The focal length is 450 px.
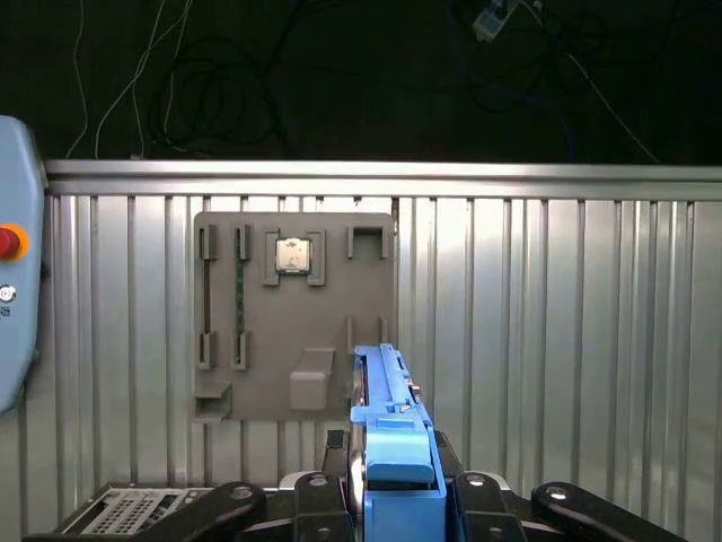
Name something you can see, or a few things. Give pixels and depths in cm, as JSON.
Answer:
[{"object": "clamped disk", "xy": [384, 390], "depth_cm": 17.3}]

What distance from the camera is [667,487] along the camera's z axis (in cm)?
48.4

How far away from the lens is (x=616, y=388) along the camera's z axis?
480mm

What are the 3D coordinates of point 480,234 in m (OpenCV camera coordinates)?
(0.127, -0.045, 0.475)

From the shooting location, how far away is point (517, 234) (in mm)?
475

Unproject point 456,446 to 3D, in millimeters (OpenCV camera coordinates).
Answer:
(103, 183, 480)

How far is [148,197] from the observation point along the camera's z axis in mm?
468

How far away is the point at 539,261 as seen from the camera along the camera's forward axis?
1.563 feet

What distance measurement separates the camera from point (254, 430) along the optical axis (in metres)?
0.477

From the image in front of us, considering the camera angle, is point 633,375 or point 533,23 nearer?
point 633,375

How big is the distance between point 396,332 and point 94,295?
32.4 centimetres

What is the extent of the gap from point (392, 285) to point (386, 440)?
1.157 feet

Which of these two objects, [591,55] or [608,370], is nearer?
[608,370]

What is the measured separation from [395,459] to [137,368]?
0.440 m

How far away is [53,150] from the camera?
51.12 inches

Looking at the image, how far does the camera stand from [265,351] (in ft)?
1.533

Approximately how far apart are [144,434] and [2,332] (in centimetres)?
17.1

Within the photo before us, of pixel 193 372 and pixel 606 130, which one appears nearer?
pixel 193 372
